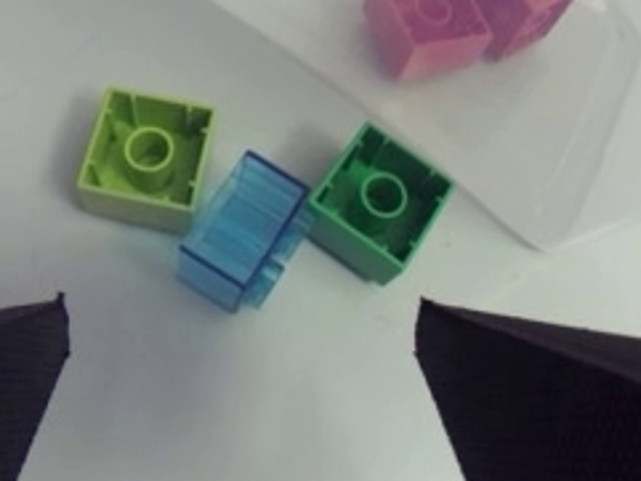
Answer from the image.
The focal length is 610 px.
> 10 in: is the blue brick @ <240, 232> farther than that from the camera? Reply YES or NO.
NO
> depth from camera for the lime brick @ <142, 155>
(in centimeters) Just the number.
16.4
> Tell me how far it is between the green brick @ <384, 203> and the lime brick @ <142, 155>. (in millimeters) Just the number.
70
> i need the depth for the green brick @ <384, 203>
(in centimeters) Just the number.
17.0
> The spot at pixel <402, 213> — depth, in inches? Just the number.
6.8
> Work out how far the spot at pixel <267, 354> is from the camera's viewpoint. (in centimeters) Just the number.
16.6
